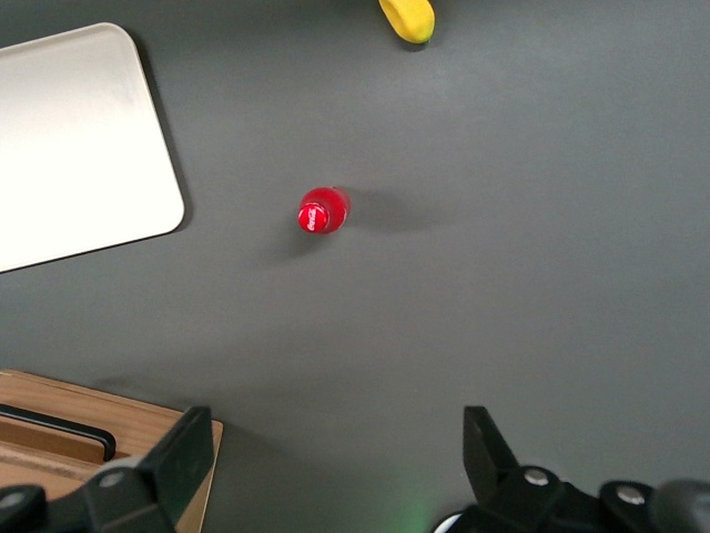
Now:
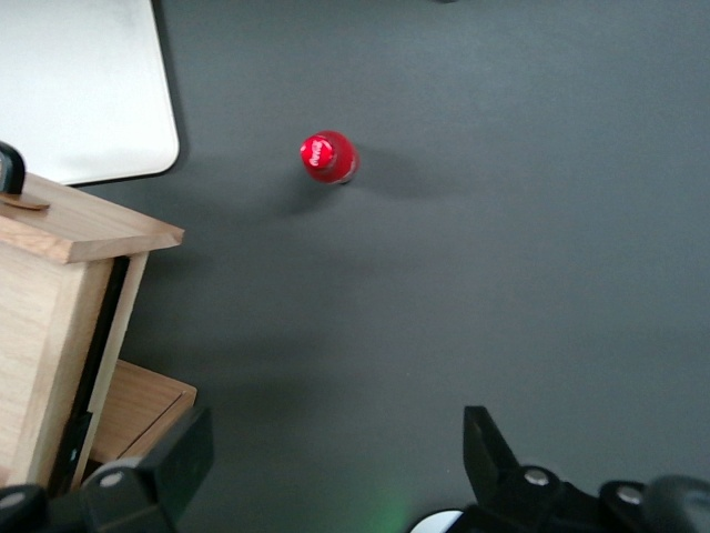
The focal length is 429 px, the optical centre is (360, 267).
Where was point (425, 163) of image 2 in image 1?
[411, 199]
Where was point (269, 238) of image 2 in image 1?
[274, 280]
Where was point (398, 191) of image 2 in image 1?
[389, 226]
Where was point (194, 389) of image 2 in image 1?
[219, 423]
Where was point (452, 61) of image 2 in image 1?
[426, 104]
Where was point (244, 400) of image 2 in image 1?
[266, 429]
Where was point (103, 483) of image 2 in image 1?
on the gripper
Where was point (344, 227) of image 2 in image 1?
[342, 263]
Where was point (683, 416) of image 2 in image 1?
[673, 405]
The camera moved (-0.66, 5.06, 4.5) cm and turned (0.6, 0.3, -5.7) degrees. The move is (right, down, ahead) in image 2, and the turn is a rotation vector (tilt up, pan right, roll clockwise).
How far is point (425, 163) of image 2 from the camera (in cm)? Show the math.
Same point in image 1: (411, 199)
Lens distortion: small
With the camera's turn undone = (411, 199) rotated by (-0.6, -0.3, 5.7) degrees = (415, 209)
Parallax in y = 209 − 163 = 46 px
Pixels from centre = 209 − 267 = -58 px
Depth = (focal length × move down − pixels from centre × move ahead) ÷ parallax = (429 × 5.06 − (-58) × 4.5) ÷ 46 = (2170.74 − (-261)) ÷ 46 = 2431.74 ÷ 46 = 52.9 cm
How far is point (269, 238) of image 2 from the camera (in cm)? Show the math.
Same point in image 1: (274, 280)
Lens distortion: small
With the camera's turn undone = (274, 280) rotated by (-0.6, -0.3, 5.7) degrees = (271, 276)
Parallax in y = 276 − 238 = 38 px
Pixels from centre = 276 − 267 = 9 px
Depth = (focal length × move down − pixels from centre × move ahead) ÷ parallax = (429 × 5.06 − 9 × 4.5) ÷ 38 = (2170.74 − 40.5) ÷ 38 = 2130.24 ÷ 38 = 56.1 cm
